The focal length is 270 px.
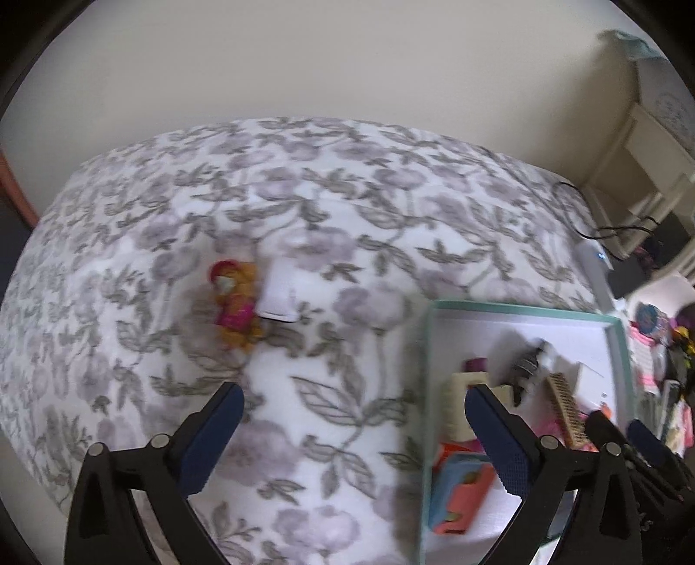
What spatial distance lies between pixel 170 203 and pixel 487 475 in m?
0.443

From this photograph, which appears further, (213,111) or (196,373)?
(213,111)

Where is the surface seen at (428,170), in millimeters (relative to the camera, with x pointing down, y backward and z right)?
(-184, -322, 105)

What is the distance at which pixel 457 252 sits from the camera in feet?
0.864

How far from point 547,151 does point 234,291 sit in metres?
0.612

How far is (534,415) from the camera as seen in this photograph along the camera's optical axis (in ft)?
0.630

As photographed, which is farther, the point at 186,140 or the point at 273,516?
the point at 186,140

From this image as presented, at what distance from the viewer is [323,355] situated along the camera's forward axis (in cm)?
21.3

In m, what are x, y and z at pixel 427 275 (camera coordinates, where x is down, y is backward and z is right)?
(-0.029, -0.250, 0.073)

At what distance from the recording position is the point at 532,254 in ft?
0.899

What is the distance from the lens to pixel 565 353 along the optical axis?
0.219 metres

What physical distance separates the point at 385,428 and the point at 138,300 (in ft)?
0.902

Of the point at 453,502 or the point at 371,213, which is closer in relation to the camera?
the point at 453,502

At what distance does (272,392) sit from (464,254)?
229mm

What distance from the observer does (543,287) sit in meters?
0.256

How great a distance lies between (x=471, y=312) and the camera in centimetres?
21.9

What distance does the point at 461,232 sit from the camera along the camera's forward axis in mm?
275

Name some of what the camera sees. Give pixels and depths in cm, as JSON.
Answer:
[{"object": "white case", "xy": [278, 296], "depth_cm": 18.3}]
